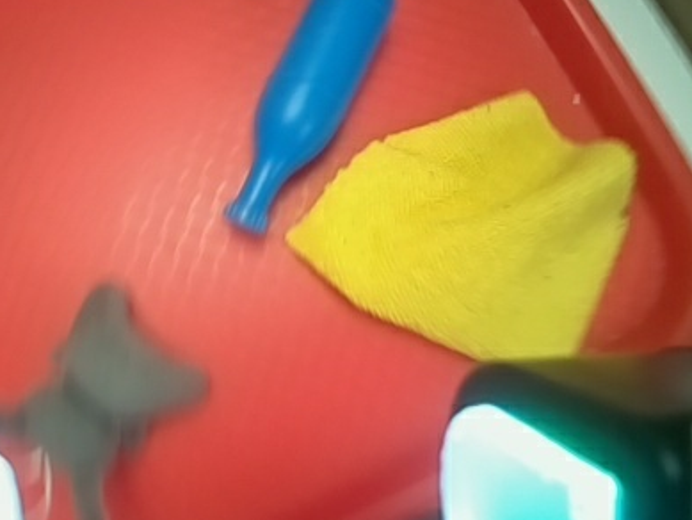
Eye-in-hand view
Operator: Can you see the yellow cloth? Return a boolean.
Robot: True
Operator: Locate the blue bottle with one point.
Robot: (313,89)
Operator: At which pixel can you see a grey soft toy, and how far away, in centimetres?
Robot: (105,394), 20 cm
